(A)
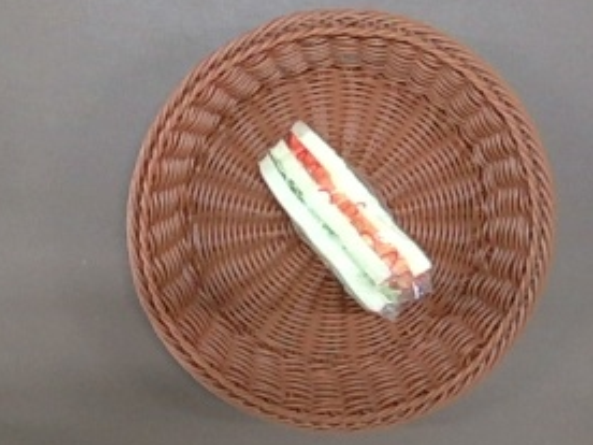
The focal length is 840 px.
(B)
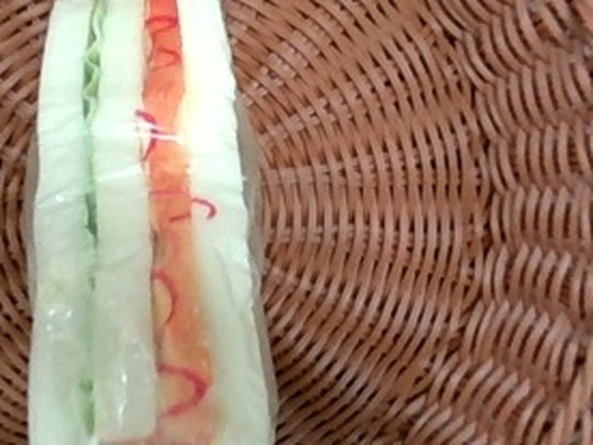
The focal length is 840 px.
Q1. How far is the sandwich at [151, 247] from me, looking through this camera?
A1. 0.177 metres

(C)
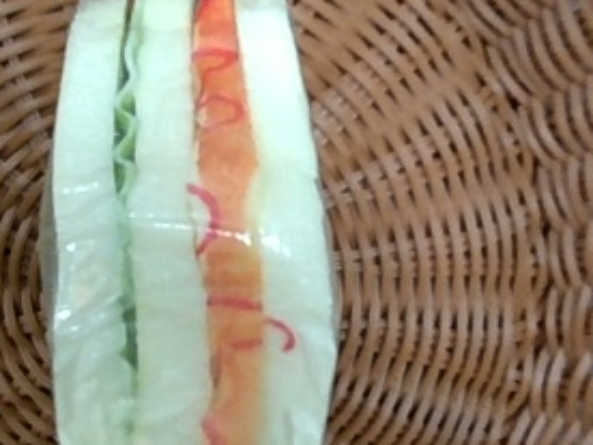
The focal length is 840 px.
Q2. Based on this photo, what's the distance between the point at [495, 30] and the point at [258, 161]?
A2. 0.094 metres

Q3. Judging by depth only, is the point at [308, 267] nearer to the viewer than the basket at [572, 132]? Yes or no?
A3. yes

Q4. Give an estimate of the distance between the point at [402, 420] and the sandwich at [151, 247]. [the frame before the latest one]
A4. 0.138 metres

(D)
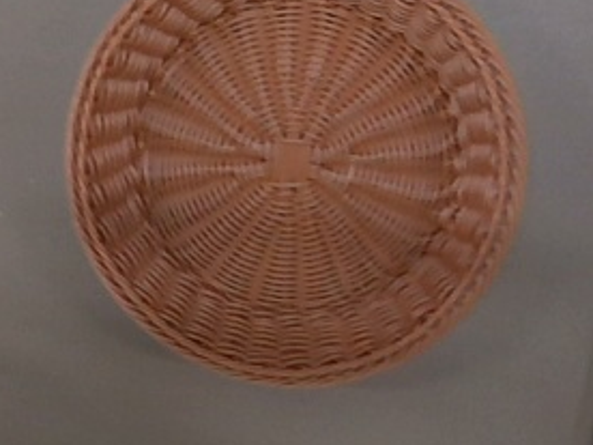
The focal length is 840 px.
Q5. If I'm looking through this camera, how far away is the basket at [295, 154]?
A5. 0.570 metres

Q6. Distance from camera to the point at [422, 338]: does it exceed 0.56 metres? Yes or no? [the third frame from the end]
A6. no

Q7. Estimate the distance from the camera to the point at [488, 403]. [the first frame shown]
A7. 0.653 metres

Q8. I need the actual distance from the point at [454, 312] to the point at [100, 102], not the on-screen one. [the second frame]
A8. 0.143 metres

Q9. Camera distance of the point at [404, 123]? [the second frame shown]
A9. 0.266 metres

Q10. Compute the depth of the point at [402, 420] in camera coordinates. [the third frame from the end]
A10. 0.281 metres

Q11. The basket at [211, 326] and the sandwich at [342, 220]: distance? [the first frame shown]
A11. 0.145 metres

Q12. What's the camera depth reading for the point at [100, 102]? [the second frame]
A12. 0.191 metres

